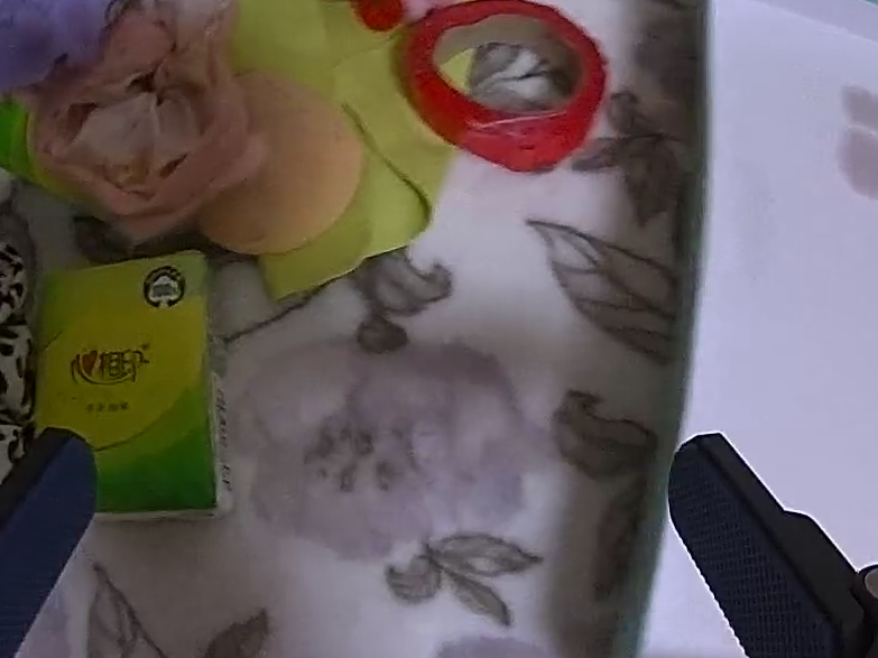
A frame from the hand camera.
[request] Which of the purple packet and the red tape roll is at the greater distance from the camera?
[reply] the red tape roll
